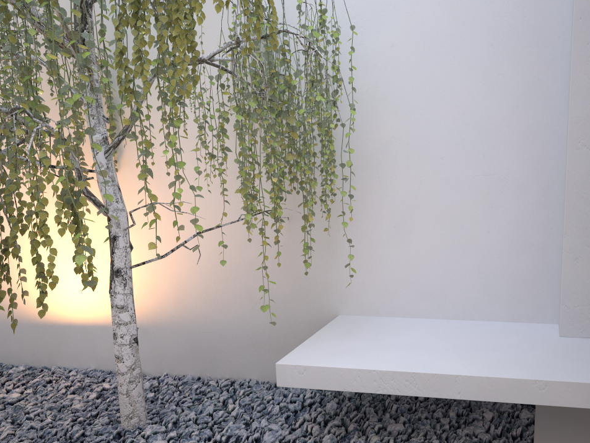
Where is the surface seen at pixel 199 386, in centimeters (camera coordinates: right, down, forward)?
(-50, 92, 312)

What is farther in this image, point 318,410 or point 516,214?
point 318,410

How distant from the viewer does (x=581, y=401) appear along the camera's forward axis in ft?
5.54

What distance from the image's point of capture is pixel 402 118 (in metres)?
2.57

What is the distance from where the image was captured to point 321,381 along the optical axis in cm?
216

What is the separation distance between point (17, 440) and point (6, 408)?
0.48m

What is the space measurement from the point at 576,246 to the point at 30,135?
78.4 inches

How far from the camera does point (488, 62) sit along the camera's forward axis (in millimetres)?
2351

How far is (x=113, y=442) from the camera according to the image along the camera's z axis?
2.61 m

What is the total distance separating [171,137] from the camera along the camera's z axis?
1.83 m

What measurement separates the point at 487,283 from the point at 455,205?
0.43m

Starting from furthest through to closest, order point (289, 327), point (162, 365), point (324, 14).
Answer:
point (162, 365) > point (289, 327) > point (324, 14)

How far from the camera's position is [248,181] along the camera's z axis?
1997 mm

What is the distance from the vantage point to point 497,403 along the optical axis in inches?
95.1

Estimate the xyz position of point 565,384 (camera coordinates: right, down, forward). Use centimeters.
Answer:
(98, 60, 171)

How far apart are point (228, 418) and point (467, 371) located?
50.8 inches

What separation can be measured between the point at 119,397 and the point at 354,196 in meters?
1.45

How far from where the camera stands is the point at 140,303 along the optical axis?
3401mm

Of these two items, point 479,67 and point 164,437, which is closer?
point 479,67

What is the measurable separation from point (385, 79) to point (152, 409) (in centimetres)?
205

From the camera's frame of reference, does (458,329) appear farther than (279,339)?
No

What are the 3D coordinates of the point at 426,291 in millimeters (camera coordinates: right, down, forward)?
(662, 356, 2609)

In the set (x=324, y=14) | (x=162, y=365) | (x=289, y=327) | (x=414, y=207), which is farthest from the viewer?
(x=162, y=365)
